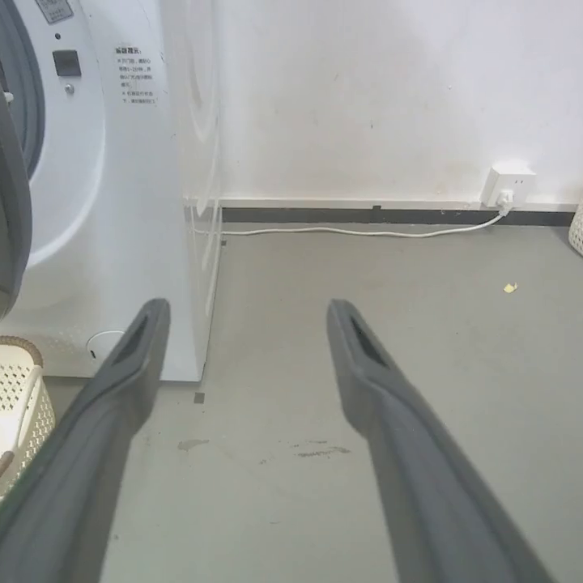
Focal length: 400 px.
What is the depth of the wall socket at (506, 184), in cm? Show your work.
Real span ≈ 11.3 cm
Opposite edges: (485, 184), (535, 185)
Apparent span = √((535 − 485)² + (185 − 184)²) = 50 px
Distance from the camera = focal length × real span / apparent span = 400 × 11.3 / 50 = 90.4 cm
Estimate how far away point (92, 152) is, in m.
0.413
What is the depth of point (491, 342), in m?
0.722
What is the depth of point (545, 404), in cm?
61.7
